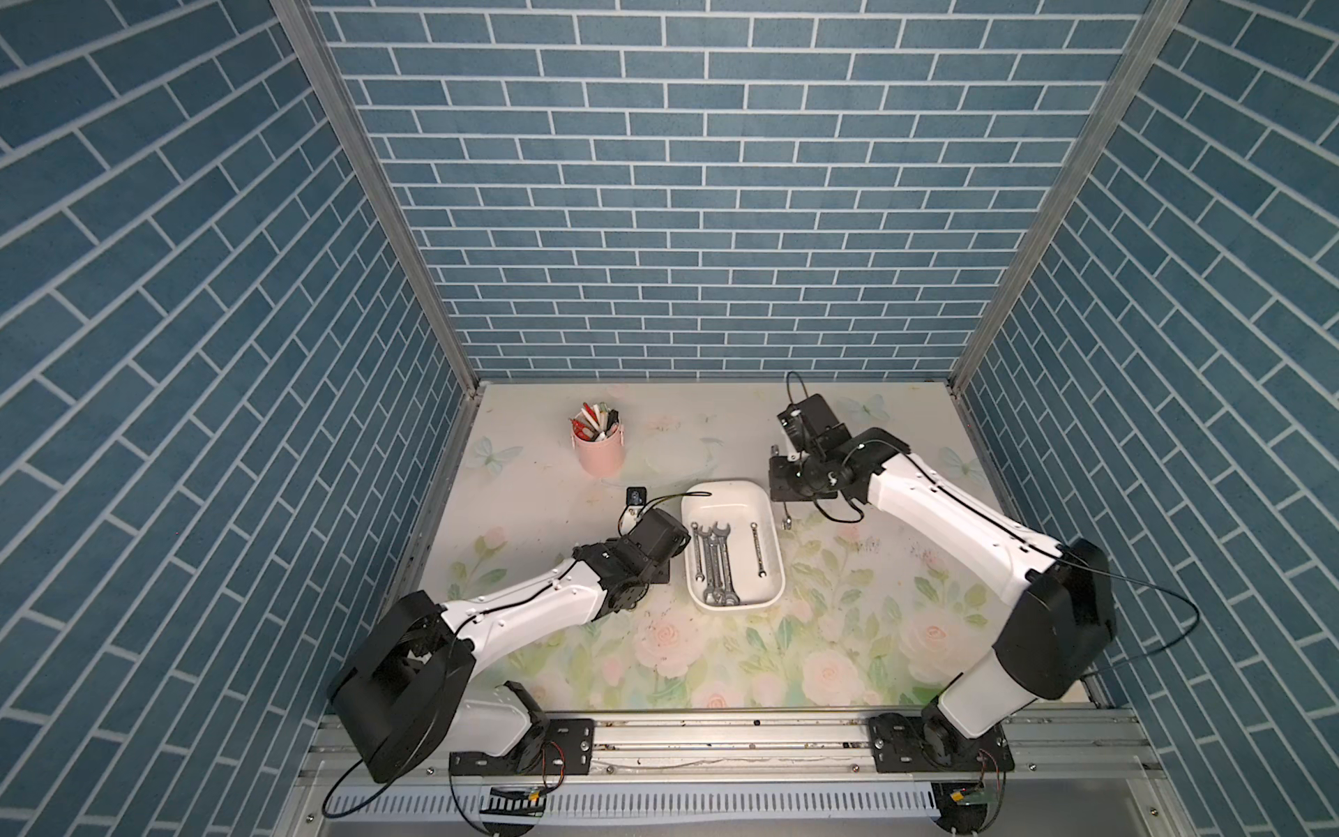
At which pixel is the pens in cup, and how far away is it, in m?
(597, 421), 1.031 m
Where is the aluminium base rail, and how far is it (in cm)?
(738, 741), 76.6 cm
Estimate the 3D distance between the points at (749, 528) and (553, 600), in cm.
51.0
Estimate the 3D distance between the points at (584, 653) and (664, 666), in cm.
13.2
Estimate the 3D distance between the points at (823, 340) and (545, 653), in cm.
85.2
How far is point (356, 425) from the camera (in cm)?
85.2
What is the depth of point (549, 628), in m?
0.545
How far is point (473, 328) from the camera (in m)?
1.145
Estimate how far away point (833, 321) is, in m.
1.135
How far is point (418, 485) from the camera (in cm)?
104.8
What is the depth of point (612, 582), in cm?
60.1
